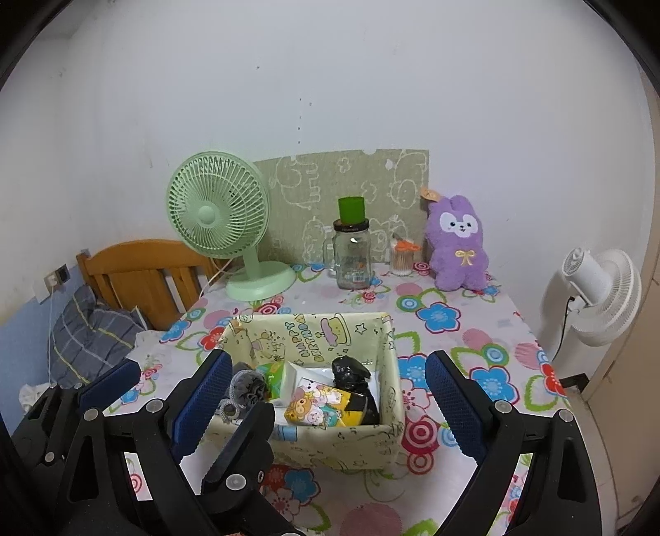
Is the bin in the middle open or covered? open
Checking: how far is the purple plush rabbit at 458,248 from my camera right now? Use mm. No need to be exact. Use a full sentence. Relative to the camera, the purple plush rabbit at 458,248 sits at a depth of 462mm.
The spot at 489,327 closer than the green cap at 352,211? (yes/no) Yes.
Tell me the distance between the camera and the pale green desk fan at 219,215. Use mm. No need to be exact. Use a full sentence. In camera coordinates, the pale green desk fan at 219,215 has a depth of 399mm.
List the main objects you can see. two fans, storage bin, glass jar, plush toy, pillow
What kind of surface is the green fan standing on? table with a floral cloth
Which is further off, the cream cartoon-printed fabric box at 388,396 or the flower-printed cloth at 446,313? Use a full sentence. Looking at the cream cartoon-printed fabric box at 388,396 and the flower-printed cloth at 446,313, the one further back is the flower-printed cloth.
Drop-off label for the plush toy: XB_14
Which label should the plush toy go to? XB_14
